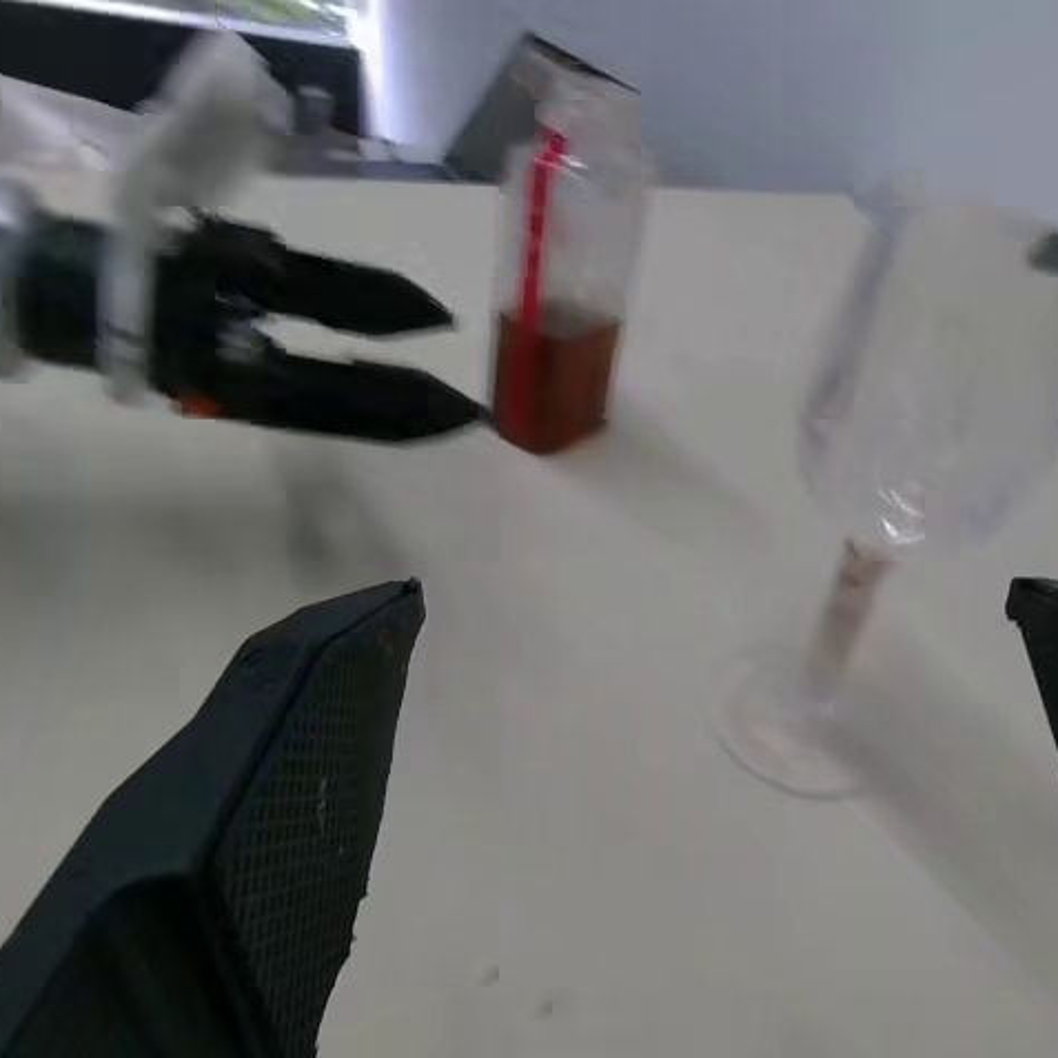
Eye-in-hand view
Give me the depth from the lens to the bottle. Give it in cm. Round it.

Approximately 35 cm.

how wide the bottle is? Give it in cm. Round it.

Approximately 6 cm.

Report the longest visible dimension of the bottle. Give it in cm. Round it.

Approximately 16 cm.

